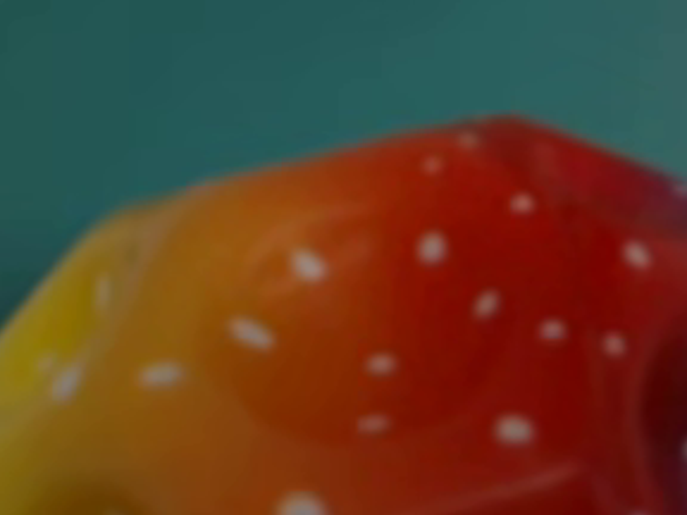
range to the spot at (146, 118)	21 cm.
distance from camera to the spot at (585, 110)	20 cm.
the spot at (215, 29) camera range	21 cm.
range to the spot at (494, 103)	21 cm.
